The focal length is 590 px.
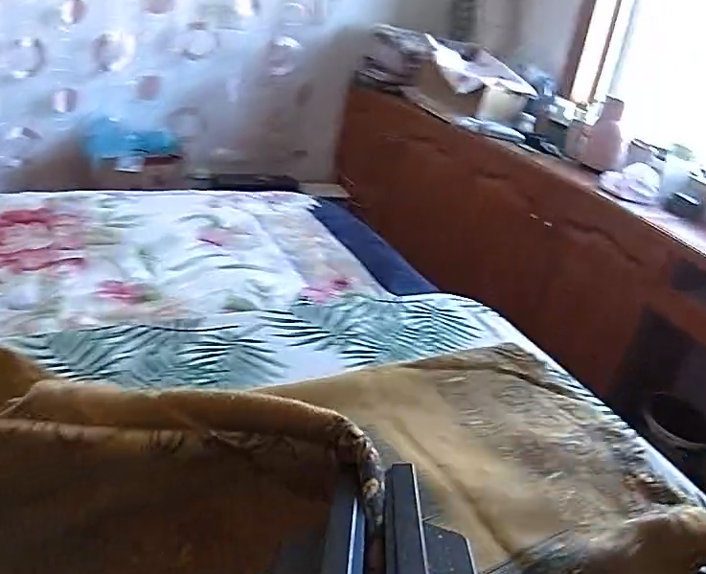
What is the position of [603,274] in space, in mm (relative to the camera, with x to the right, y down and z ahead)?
(619, -39, 1383)

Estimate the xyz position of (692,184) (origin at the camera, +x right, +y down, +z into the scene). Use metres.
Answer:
(0.938, -0.304, 1.445)

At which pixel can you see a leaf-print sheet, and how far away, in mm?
(219, 347), 422 mm

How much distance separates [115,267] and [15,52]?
42.77 inches

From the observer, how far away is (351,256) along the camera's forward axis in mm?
1302

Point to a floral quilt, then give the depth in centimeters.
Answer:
(56,251), 103.6 centimeters

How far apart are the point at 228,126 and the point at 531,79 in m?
1.06

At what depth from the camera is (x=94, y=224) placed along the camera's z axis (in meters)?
1.17

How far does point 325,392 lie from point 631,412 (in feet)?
4.31

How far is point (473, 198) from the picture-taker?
1.73 metres

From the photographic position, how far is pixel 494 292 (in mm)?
1693

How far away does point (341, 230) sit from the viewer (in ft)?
4.72

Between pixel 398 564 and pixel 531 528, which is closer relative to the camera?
pixel 398 564

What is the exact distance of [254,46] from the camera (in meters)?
1.94

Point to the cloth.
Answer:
[162, 452]

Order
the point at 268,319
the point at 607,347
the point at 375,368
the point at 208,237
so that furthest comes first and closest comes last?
the point at 607,347 > the point at 208,237 > the point at 268,319 > the point at 375,368

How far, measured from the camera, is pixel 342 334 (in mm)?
473

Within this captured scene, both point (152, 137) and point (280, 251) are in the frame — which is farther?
point (152, 137)

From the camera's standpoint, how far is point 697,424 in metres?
1.38

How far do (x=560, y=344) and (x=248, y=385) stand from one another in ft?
4.20
